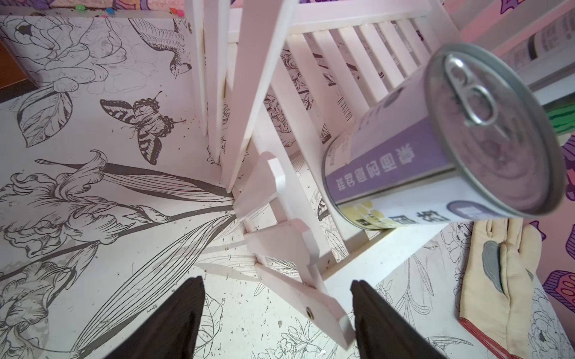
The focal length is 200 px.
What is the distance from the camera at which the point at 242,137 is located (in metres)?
0.12

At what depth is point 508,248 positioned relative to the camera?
355mm

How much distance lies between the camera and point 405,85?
0.305 ft

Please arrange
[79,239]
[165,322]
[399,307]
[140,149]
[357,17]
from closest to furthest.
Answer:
1. [165,322]
2. [357,17]
3. [79,239]
4. [140,149]
5. [399,307]

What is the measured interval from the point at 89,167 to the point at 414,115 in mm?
296

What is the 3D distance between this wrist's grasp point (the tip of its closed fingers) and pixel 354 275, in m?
0.06

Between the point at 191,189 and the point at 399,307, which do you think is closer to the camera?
the point at 191,189

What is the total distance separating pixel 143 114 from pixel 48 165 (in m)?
0.10

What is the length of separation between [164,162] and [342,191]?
0.694 ft

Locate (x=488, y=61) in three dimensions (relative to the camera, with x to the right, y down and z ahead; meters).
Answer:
(0.095, -0.048, 0.091)

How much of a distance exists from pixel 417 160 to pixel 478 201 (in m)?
0.02

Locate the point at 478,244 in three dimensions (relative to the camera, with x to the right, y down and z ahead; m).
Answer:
(0.344, 0.110, 0.344)

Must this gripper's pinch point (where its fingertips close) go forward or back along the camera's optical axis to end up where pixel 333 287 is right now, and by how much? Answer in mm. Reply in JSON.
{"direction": "forward", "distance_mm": 32}

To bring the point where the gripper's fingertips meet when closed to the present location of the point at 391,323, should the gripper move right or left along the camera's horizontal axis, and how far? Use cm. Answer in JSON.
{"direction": "right", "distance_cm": 3.7}

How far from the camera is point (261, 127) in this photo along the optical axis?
0.13 meters

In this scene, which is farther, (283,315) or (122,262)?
(283,315)

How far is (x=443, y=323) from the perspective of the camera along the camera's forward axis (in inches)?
11.75

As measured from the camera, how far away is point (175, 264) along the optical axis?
220mm

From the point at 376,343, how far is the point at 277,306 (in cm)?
18.8

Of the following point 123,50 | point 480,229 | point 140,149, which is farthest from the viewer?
point 480,229

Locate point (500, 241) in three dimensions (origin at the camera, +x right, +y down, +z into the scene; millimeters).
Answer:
(396, 110, 358)

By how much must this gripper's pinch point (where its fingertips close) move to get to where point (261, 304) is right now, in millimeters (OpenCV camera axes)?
(-19, 90, 139)

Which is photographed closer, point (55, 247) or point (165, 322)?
point (165, 322)

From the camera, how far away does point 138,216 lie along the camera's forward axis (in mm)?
221

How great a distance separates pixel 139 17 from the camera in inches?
11.25

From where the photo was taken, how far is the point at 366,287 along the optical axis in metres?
0.08

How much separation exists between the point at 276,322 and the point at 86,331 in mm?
184
